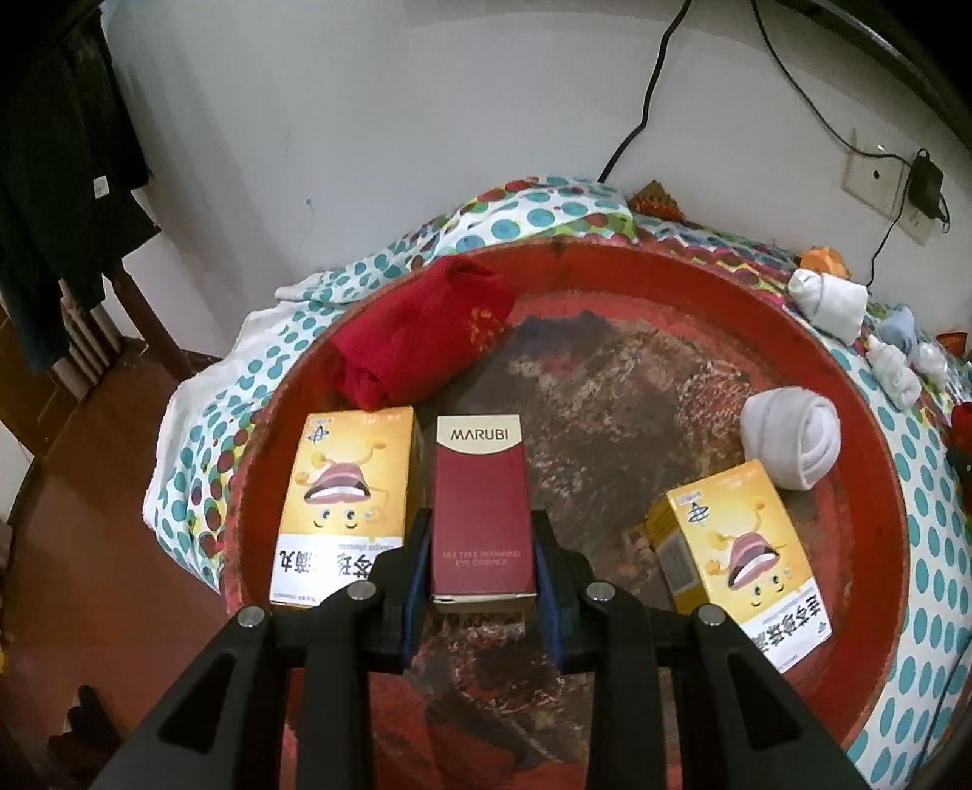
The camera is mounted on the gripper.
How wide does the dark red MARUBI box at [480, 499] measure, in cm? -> 2.8 centimetres
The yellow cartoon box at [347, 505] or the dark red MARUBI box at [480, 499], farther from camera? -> the yellow cartoon box
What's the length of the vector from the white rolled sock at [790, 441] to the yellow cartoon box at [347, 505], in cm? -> 18.7 centimetres
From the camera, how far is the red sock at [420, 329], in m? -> 0.158 metres
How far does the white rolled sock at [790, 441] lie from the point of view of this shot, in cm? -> 12.2 centimetres
